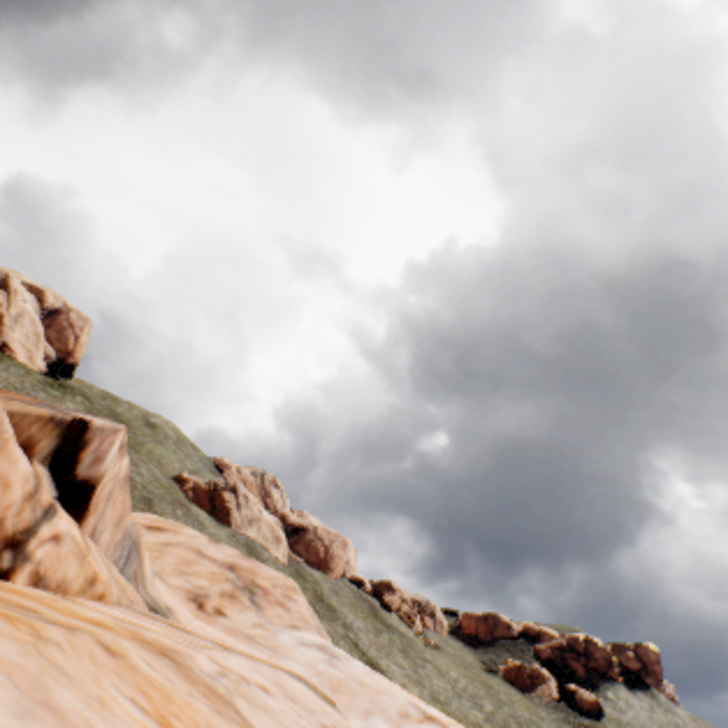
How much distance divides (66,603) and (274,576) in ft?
66.3

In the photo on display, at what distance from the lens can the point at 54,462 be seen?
12.2m

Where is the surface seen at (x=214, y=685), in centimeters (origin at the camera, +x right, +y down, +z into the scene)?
(-147, 316, 740)

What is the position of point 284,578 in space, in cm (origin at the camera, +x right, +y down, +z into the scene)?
(-294, 791, 2766)

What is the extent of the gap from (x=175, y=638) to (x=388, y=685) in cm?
1574

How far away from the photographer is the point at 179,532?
2918 cm

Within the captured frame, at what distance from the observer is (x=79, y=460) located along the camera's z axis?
12.5 m

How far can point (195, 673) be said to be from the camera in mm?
7366

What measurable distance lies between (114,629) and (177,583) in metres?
17.3

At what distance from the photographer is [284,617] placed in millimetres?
24767

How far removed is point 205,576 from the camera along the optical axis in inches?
989

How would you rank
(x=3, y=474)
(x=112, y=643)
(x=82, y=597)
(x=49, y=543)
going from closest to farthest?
1. (x=112, y=643)
2. (x=3, y=474)
3. (x=49, y=543)
4. (x=82, y=597)

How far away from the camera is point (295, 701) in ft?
29.3

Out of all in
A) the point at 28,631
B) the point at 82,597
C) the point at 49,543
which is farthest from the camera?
the point at 82,597

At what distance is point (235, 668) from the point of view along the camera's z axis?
852 cm

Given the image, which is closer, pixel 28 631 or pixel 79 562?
pixel 28 631

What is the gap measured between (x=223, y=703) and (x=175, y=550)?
20.2 m

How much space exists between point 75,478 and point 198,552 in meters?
15.1

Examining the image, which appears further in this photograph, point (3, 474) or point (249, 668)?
point (249, 668)

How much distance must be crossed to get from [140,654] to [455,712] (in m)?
73.7

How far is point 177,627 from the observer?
1035 centimetres

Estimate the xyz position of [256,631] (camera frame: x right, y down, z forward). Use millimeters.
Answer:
(-3249, 8083, 22681)

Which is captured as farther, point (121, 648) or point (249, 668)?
point (249, 668)
